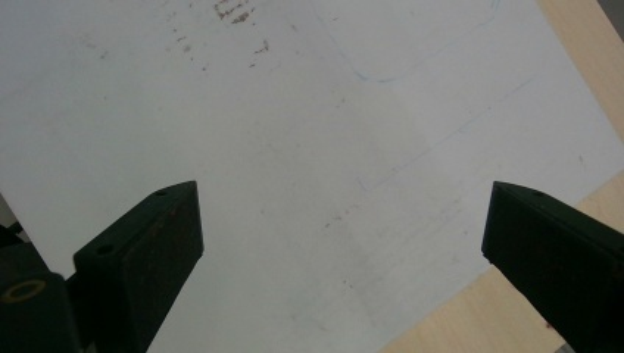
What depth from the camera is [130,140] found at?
0.264m

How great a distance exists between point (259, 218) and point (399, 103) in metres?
0.162

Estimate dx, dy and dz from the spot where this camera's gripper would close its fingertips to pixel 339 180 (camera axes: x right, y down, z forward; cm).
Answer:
(1.5, -0.3, 16.9)

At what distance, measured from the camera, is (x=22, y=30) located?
0.261m

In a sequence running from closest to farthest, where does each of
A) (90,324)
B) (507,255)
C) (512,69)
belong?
(90,324), (507,255), (512,69)

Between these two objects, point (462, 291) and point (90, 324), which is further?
point (462, 291)

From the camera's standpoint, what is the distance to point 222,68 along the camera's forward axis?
0.907 feet

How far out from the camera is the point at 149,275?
6.7cm

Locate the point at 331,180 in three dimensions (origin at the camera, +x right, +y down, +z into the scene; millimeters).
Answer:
(18, 4, 280)

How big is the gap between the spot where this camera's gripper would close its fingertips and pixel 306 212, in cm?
16.6

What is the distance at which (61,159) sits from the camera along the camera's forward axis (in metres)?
0.257

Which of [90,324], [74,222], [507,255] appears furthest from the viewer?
[74,222]

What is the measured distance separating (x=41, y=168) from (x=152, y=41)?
0.447 ft

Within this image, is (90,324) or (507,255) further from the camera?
(507,255)

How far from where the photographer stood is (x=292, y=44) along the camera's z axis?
11.22 inches

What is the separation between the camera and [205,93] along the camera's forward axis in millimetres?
273

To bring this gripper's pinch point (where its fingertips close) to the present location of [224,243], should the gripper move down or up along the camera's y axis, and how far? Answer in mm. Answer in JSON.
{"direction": "down", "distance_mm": 50}

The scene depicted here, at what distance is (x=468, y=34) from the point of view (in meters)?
0.306

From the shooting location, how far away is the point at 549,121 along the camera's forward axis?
309 millimetres

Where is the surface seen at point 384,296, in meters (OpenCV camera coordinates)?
(0.064, 0.105, 0.278)

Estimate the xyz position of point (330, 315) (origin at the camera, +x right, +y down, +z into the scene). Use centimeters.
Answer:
(1.6, 11.9, 27.2)

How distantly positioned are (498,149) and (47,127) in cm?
39.3

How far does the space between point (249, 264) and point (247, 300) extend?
0.099ft

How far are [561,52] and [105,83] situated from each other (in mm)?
427

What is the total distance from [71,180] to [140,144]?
6.0cm

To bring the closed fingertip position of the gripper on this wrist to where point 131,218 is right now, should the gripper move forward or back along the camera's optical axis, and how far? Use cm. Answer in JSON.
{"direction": "back", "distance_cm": 4.0}

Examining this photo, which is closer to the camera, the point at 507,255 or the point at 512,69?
the point at 507,255
